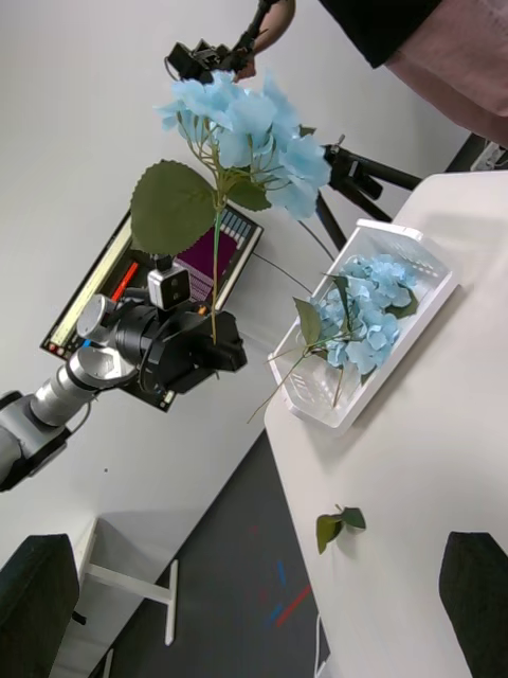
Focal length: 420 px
Give the 3D distance separating point 64,511 and point 206,612. Give it in meters. -> roughly 1.22 meters
Give the 3D distance separating point 51,242 and point 396,235. Give it in meters. -> roughly 1.97 meters
Give the 3D distance separating point 55,101 and point 131,99. Give it in meters. -> roughly 0.35 meters
Is point 174,538 further back in the scene than point 51,242? -> Yes.
is point 55,101 closer than 1 meter to the camera -> No.
